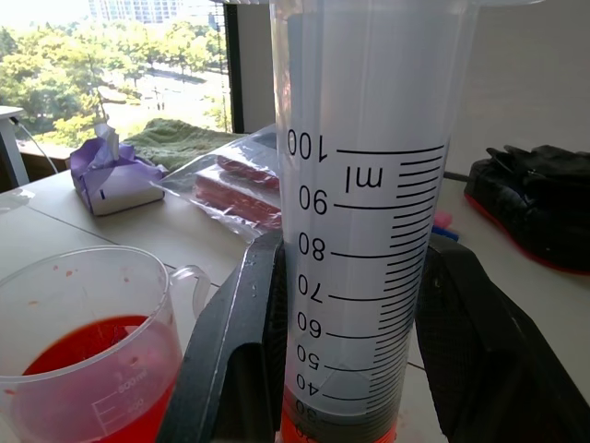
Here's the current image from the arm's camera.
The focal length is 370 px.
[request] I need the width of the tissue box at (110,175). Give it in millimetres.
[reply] About 123 millimetres
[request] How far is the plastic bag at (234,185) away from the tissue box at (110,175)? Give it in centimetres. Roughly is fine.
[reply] About 17 centimetres
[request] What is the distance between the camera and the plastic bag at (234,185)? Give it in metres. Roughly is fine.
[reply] About 0.45 metres
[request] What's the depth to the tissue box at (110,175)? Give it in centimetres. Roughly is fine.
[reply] About 47 centimetres
